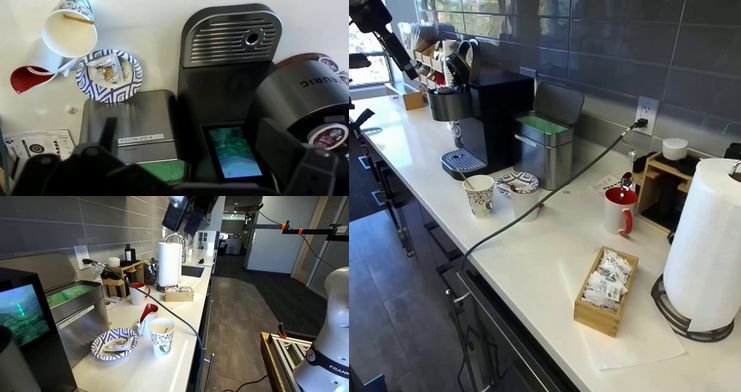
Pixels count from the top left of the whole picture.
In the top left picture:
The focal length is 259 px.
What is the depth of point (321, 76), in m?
0.347
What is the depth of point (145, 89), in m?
0.665
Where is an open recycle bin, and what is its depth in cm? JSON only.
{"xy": [136, 114], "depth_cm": 61.1}
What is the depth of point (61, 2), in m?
0.444
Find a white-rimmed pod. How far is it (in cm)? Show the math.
Pixel: (327, 136)
Endpoints: (306, 136), (348, 136)
Apparent size = 348 - 306 = 42 px
True size ≈ 5.5 cm
Depth = focal length · true size / apparent size = 259 · 5.5 / 42 = 33.9 cm
